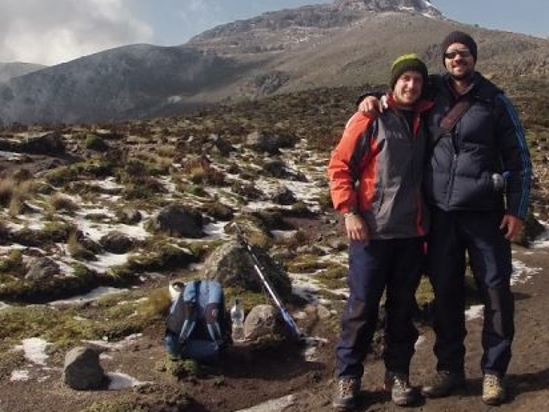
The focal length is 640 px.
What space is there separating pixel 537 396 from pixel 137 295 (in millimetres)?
6323

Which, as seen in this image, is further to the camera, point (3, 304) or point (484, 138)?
point (3, 304)

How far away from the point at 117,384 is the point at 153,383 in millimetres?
394

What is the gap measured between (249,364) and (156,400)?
1401mm

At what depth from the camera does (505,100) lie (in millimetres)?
5934

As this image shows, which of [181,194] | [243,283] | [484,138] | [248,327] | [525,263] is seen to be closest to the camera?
[484,138]

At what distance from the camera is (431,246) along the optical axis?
20.2ft

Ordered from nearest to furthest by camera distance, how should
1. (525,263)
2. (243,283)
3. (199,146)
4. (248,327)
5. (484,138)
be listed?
(484,138)
(248,327)
(243,283)
(525,263)
(199,146)

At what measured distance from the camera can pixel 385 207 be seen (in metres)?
5.87

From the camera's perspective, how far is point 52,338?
842 centimetres

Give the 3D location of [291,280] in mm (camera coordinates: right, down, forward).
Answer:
(351, 1181, 10707)

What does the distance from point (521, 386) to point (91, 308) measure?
6.07 m

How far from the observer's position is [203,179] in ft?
61.9

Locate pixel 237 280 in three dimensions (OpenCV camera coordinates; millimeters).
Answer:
(-456, 1060, 9809)

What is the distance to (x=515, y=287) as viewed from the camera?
1122 cm

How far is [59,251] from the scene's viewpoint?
39.9ft

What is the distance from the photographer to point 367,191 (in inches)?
235

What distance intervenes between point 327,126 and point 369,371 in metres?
34.6

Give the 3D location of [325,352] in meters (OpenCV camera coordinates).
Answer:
(0.70, 1.80, 8.20)

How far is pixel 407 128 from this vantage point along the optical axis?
19.4 feet

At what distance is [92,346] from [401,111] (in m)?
4.61

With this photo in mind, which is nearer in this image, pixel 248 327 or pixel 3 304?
pixel 248 327
